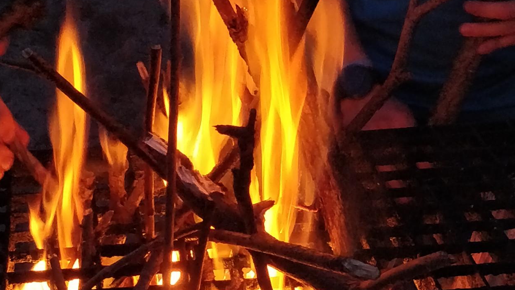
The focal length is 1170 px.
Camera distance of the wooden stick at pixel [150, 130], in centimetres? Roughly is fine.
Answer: Approximately 106 centimetres.
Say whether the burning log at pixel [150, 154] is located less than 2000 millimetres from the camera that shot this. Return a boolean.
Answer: true
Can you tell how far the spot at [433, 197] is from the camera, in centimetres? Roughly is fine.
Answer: 112 centimetres.
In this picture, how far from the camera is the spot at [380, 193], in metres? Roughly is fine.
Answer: Approximately 1.13 metres.
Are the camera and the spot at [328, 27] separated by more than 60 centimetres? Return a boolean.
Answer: true
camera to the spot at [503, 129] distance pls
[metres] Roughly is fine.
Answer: Estimated at 1.20 metres.
